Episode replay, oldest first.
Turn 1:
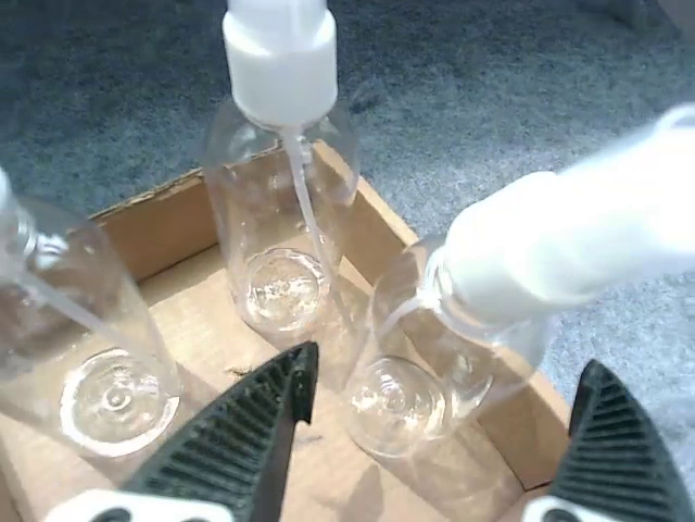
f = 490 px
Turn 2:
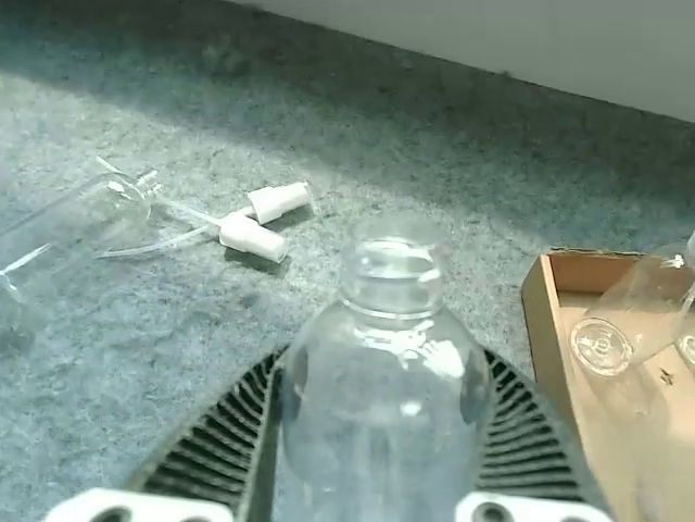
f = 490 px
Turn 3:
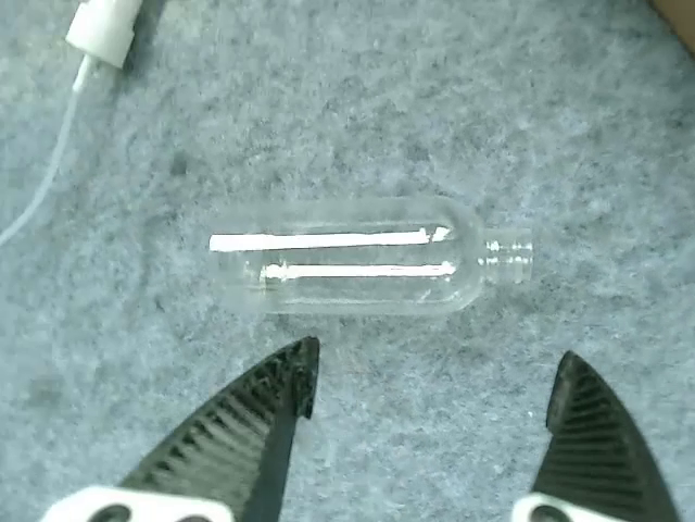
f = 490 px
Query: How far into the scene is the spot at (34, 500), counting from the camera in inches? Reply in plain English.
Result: The camera sees the spot at (34, 500) at a depth of 10.3 in.
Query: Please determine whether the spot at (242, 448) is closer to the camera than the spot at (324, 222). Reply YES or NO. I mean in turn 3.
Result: YES
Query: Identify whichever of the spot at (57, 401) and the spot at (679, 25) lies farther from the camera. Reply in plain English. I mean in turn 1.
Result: Depth comparison of the spot at (57, 401) and the spot at (679, 25): the farther is the spot at (679, 25).
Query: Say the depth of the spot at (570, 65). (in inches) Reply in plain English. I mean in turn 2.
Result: The distance from the camera to the spot at (570, 65) comes out to 16.7 in.
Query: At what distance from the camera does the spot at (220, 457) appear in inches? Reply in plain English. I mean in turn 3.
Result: The estimated depth of the spot at (220, 457) from the camera is 3.4 in.
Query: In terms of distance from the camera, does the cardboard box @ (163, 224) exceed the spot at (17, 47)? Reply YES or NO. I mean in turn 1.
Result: NO
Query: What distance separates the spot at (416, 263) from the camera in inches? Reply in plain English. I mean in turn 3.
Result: Seen from the camera, the spot at (416, 263) lies at a depth of 7.6 in.
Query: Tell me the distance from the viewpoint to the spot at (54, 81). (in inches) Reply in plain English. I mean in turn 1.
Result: The spot at (54, 81) sits 9.5 in from the camera.
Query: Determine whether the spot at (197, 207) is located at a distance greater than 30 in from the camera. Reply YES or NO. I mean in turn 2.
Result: NO
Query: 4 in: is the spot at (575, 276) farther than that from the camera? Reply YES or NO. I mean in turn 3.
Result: YES
